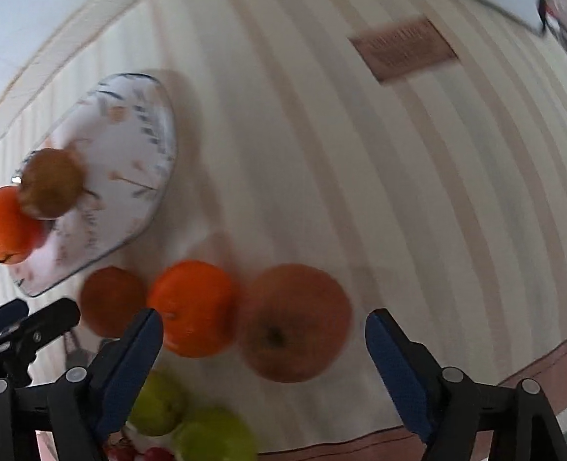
1. Quick one: depth of the spot at (62, 93)?
Around 275 mm
2. Estimate depth: the spot at (299, 28).
Around 206 mm
3. In this picture, how far from the camera is the spot at (156, 276)?
Around 221 mm
4. The spot at (465, 77) — depth?
Around 174 mm
5. Measure the straight-line distance from the spot at (465, 77) to the spot at (62, 93).
Around 422 mm
6. Can you tell me whether the spot at (267, 306) or the spot at (90, 374) is closer to the camera?
The spot at (90, 374)
7. distance from camera to the spot at (91, 315)?
Around 179 mm
